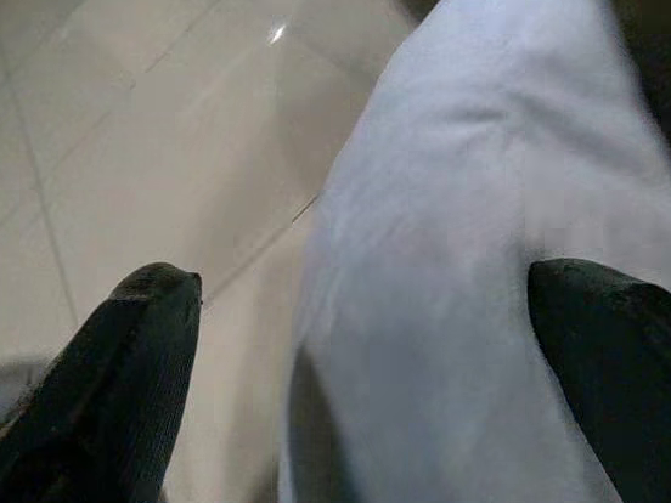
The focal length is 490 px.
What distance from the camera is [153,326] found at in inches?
2.98

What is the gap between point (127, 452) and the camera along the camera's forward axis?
0.066 meters

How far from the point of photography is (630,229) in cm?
11.9

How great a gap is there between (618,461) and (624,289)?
1.05 inches

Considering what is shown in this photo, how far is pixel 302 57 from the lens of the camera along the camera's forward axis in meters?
0.743

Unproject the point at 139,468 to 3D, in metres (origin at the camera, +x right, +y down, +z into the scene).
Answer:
(-0.028, 0.031, 0.071)

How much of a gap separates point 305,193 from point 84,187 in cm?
48.3

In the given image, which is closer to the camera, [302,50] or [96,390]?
[96,390]

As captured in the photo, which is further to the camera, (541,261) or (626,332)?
(541,261)

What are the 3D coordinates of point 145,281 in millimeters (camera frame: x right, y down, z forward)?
(-34, 5, 87)

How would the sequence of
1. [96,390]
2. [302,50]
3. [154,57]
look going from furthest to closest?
[154,57]
[302,50]
[96,390]

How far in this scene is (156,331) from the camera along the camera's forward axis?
0.077 meters

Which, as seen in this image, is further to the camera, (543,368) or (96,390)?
(543,368)

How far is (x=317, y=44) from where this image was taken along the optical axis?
737 millimetres

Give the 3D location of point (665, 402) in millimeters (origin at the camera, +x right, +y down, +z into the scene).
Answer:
(43, 20, 65)

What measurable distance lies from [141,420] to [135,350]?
0.011 m

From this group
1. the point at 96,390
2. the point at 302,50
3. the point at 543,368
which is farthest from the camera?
the point at 302,50

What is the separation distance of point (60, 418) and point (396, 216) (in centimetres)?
8.1

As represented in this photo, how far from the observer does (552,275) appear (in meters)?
0.092

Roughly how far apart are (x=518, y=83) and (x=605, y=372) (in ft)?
0.272

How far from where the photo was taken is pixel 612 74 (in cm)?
13.7

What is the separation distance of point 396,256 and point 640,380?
54 mm

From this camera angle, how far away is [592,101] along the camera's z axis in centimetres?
13.2
